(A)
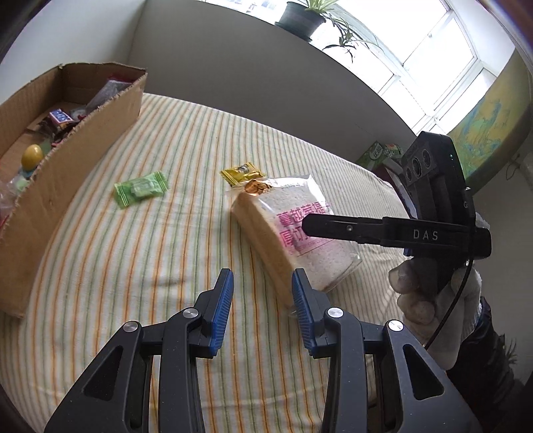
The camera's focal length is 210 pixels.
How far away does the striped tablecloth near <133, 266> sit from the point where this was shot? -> 12 cm
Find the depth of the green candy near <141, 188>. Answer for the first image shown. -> 15 cm
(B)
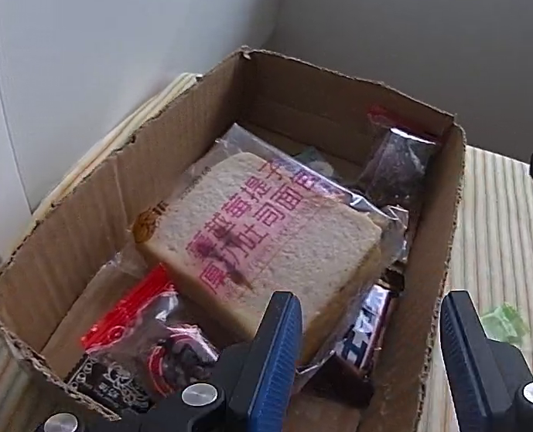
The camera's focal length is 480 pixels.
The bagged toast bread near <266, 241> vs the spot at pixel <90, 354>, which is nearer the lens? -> The spot at pixel <90, 354>
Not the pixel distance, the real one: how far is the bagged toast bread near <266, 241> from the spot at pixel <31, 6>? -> 17 cm
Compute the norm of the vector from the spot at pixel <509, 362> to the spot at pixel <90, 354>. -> 16 cm
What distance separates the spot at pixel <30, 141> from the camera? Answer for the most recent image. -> 24 cm
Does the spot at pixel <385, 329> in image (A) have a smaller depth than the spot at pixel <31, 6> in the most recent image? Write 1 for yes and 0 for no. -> 1
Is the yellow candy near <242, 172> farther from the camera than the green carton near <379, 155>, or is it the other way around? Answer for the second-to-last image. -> The green carton
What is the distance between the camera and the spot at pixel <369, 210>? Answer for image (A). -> 33 cm
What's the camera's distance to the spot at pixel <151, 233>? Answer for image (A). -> 14 cm
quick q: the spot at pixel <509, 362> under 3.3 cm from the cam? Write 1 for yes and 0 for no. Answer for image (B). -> 0
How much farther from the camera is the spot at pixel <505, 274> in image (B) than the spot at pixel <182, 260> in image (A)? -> 14 cm
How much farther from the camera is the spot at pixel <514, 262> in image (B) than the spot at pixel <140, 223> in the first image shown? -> 15 cm
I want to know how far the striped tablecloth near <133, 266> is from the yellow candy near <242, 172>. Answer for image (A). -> 14 cm
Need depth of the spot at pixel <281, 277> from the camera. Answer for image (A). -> 15 cm
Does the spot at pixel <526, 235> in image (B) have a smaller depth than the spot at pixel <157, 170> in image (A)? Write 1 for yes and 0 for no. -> 0
